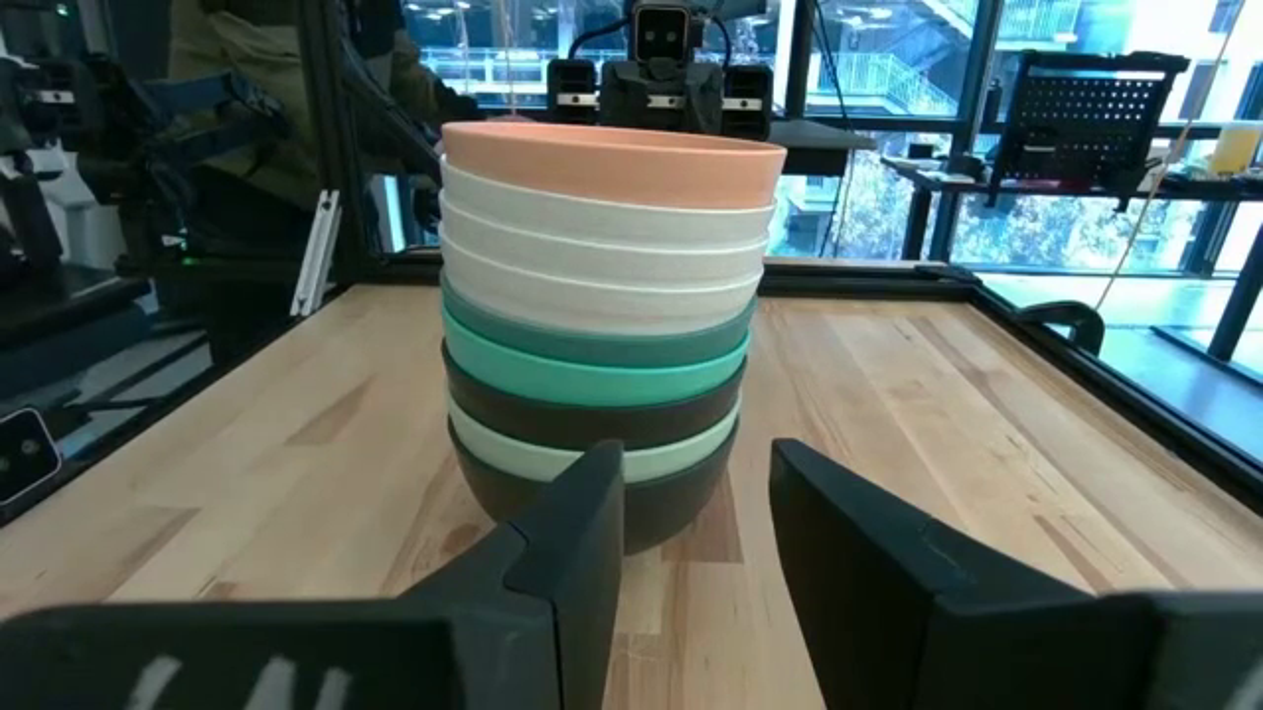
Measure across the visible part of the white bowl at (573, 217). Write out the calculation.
Physical size ≈ 12.7 cm
Edge pixels: (444, 191), (765, 235)
Size in pixels = √((765 − 444)² + (235 − 191)²) = 324 px
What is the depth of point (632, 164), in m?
0.219
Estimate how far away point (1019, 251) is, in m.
3.716
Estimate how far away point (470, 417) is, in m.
0.274
